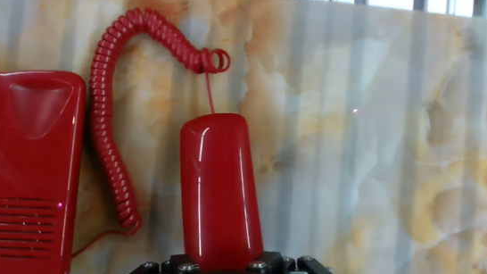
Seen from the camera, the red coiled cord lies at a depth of 10.5 in.
